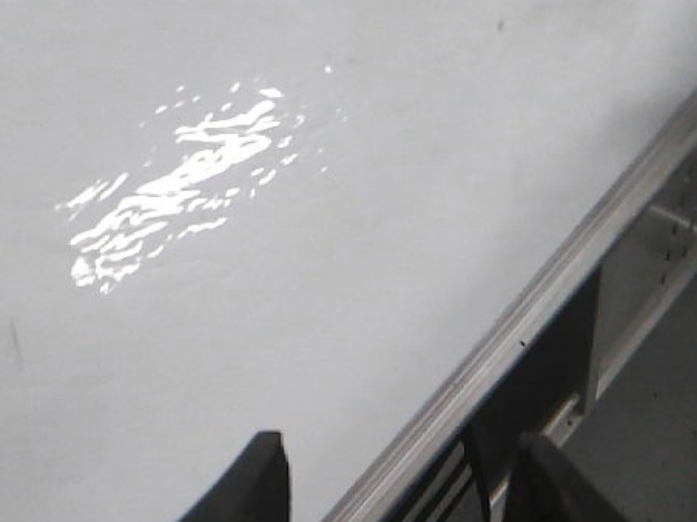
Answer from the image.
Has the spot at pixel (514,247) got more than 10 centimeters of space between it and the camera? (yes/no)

Yes

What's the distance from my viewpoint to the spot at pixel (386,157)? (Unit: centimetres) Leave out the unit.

29.4

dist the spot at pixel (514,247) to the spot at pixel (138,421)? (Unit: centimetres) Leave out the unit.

16.5

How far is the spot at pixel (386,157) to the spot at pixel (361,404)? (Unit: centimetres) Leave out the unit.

9.6

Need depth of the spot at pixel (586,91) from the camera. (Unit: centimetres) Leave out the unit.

33.3

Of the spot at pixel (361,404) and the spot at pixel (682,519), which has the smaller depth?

spot at pixel (361,404)

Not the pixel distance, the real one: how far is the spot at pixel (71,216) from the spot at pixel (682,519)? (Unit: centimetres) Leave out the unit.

103.2

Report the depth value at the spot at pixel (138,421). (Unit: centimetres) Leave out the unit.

25.8

